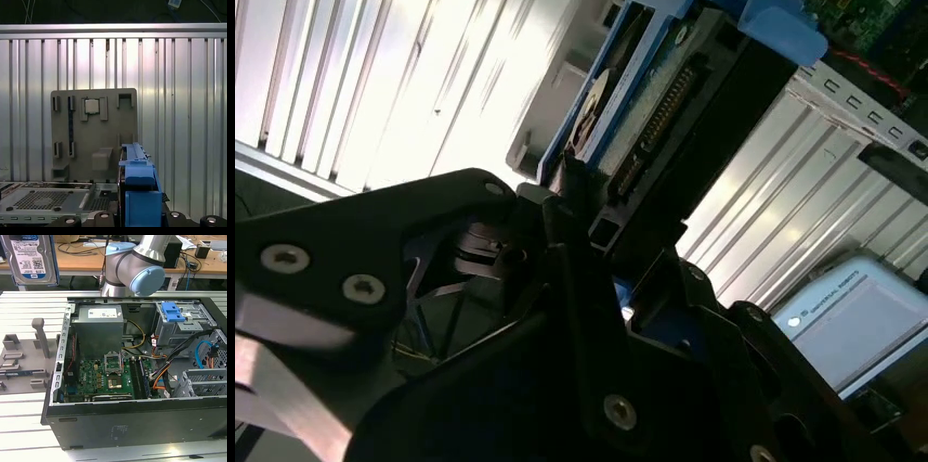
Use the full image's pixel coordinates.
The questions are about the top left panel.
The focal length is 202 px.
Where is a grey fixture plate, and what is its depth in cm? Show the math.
Position in the image: (94, 132)
Edge pixels: (93, 89), (93, 180)
Apparent size = 180 − 89 = 91 px
Physical size ≈ 22.1 cm
Distance from the camera = focal length × physical size ÷ apparent size = 202 × 22.1 ÷ 91 = 49.1 cm
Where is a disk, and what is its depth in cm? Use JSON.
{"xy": [140, 203], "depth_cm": 11.4}
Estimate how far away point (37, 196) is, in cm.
40.1
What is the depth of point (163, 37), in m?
0.489
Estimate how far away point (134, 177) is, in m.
0.115
